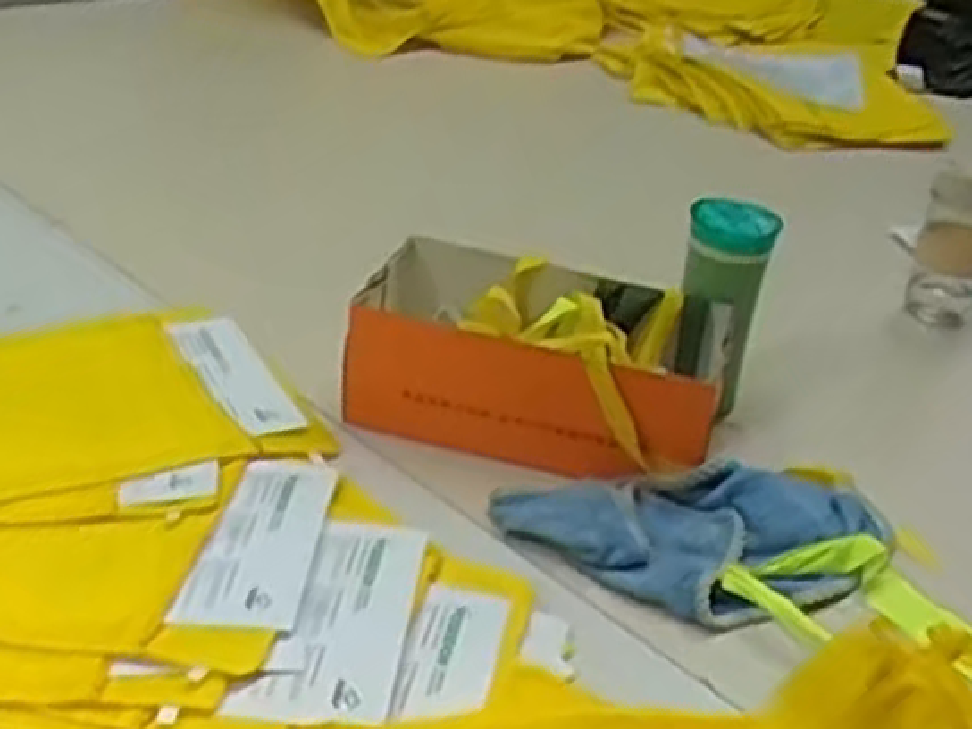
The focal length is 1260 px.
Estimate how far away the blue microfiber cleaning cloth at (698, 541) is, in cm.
93.6
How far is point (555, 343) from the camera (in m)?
1.006
